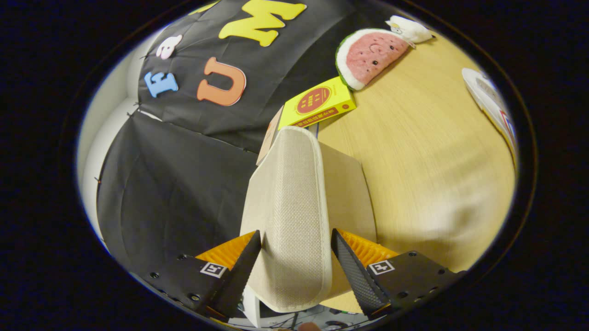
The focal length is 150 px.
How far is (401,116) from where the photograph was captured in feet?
0.76

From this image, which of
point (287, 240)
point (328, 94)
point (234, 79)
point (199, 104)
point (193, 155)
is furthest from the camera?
point (193, 155)

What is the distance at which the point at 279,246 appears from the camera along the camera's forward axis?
10.4 centimetres

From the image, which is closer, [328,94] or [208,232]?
[328,94]

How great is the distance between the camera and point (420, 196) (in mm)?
158

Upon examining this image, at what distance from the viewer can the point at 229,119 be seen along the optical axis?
79.0cm

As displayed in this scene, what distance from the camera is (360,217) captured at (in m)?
0.20

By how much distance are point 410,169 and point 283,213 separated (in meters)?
0.21

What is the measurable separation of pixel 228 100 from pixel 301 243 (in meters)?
0.86

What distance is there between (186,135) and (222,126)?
12.41 inches

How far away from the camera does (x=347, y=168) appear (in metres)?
0.24

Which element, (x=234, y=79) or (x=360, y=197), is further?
(x=234, y=79)

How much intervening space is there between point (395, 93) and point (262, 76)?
594 millimetres

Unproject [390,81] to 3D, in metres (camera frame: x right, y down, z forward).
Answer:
(0.247, -0.267, 0.272)

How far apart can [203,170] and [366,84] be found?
3.263 ft

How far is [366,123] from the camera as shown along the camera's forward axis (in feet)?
1.05

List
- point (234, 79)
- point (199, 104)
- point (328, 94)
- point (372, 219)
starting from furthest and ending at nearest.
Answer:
point (199, 104), point (234, 79), point (328, 94), point (372, 219)

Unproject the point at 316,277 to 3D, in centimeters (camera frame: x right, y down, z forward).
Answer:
(1.4, 10.3, 8.6)

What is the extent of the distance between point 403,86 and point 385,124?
14.2cm

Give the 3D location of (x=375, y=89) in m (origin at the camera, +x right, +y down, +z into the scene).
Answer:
(0.215, -0.254, 0.319)

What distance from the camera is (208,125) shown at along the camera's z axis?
2.683 ft

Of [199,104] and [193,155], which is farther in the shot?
[193,155]

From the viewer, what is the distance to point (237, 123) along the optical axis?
2.704ft
